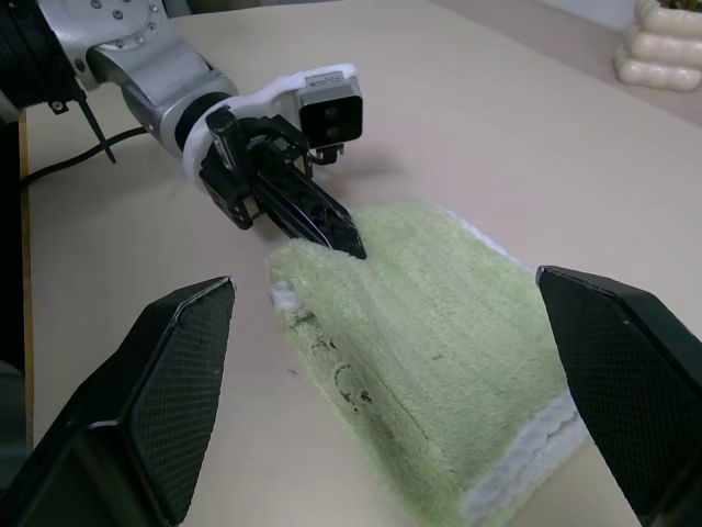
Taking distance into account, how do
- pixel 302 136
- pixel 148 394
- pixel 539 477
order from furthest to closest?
pixel 302 136 > pixel 539 477 > pixel 148 394

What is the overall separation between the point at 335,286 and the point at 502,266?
4.24 inches

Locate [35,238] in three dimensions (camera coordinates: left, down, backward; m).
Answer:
(0.213, -0.017, -0.290)

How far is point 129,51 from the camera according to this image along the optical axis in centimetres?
25.1

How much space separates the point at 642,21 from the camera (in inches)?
18.47

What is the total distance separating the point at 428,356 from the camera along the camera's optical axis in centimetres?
21.0

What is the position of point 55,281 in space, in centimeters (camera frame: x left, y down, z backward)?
(18.2, 1.1, -26.5)

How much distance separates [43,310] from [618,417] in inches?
11.24

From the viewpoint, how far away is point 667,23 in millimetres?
463

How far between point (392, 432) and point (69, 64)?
26.7 cm

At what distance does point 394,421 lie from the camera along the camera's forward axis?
19.1 centimetres

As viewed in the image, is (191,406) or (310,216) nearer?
(191,406)

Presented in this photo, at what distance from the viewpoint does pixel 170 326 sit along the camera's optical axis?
0.070 metres

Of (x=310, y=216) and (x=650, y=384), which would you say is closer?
(x=650, y=384)

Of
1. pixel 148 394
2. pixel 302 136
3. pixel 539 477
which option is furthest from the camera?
pixel 302 136

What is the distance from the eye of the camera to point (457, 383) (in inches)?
7.96

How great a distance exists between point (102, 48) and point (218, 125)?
0.095 metres

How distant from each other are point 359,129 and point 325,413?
6.98 inches

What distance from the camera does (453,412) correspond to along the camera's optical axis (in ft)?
0.629

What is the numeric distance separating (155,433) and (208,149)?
20.8 centimetres

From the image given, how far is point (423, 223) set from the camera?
0.909 feet

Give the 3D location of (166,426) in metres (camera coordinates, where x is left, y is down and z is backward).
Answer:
(0.027, 0.025, -0.065)

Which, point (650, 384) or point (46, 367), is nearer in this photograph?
point (650, 384)
